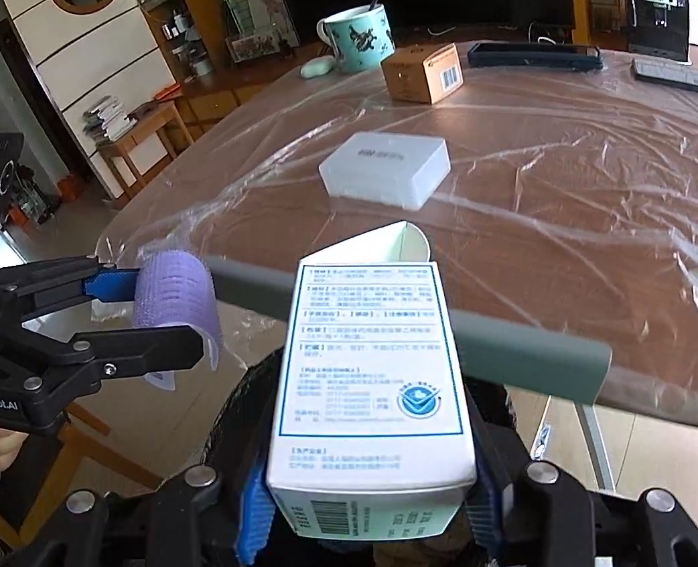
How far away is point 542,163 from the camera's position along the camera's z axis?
0.262 metres

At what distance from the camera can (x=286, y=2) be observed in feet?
5.047

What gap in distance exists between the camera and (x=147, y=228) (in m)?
0.368

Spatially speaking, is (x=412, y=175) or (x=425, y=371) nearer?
(x=425, y=371)

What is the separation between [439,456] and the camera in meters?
0.082

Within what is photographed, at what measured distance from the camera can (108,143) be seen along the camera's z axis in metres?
2.116

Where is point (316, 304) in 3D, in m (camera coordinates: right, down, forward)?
(-0.009, 0.006, 0.117)

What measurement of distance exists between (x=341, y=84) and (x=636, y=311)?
1.437 feet

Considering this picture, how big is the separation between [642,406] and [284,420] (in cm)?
15.1

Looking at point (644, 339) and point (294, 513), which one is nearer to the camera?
point (294, 513)

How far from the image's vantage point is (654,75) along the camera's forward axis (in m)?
0.310

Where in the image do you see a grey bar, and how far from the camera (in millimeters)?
(528, 358), 161 millimeters

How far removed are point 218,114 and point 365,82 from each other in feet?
6.620

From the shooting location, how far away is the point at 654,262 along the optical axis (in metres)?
0.177

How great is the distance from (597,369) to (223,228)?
0.281 meters

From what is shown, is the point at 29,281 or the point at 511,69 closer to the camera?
the point at 29,281

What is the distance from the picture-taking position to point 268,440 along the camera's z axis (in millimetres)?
91

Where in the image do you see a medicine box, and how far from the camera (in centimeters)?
(370, 377), 9.8 centimeters

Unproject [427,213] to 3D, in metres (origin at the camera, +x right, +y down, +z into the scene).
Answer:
(0.050, -0.045, 0.259)
